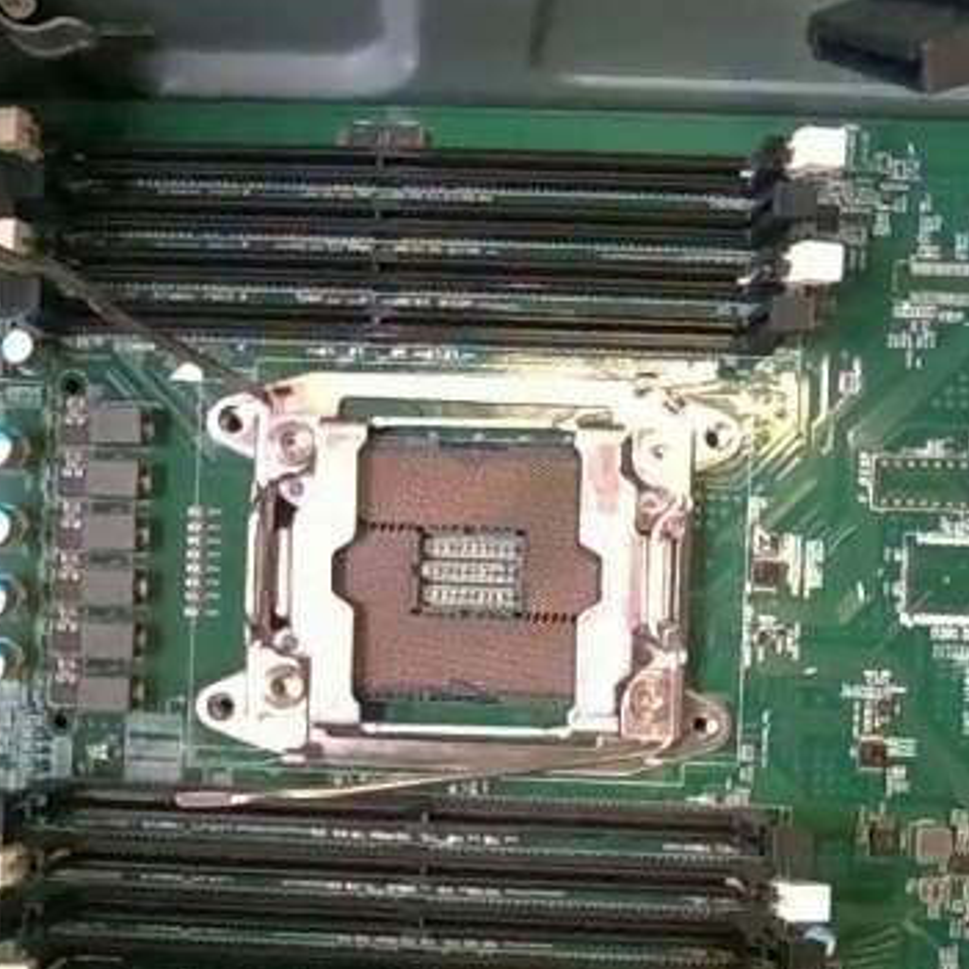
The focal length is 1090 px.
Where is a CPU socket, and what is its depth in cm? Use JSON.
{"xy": [467, 547], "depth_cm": 21.2}
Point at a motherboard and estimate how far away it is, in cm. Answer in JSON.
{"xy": [614, 561], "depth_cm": 20.8}
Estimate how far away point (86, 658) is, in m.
0.214
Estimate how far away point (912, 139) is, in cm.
20.9
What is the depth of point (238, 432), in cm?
21.4
